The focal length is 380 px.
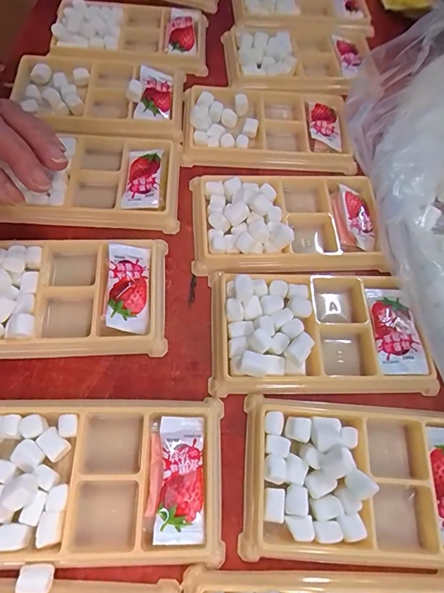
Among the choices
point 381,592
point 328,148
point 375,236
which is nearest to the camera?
point 381,592

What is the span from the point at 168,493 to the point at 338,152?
0.861ft

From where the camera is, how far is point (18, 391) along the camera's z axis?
0.21 meters

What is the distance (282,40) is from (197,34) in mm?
77

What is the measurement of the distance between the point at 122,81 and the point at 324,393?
28.8 centimetres

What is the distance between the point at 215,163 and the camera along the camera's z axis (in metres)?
0.29

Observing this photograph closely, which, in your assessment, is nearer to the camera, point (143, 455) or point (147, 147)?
point (143, 455)

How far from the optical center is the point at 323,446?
199mm

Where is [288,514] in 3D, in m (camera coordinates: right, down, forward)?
(0.034, 0.110, 0.192)

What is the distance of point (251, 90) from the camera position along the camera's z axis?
1.051 ft

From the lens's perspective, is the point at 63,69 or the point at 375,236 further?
the point at 63,69

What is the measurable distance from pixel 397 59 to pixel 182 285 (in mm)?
217

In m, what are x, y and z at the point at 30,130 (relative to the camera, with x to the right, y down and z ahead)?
(-0.112, -0.097, 0.222)

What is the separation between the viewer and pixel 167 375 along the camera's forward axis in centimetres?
22.4

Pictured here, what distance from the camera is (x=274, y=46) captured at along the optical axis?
1.108 ft

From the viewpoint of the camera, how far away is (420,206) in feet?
0.88

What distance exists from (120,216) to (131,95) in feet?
0.36

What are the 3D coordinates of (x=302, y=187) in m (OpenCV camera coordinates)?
(0.061, -0.083, 0.288)

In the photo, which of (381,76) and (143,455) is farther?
(381,76)

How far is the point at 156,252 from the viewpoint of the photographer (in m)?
0.25

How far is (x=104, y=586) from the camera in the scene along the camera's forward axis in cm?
17.9

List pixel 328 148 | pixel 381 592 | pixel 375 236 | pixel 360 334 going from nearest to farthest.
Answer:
1. pixel 381 592
2. pixel 360 334
3. pixel 375 236
4. pixel 328 148
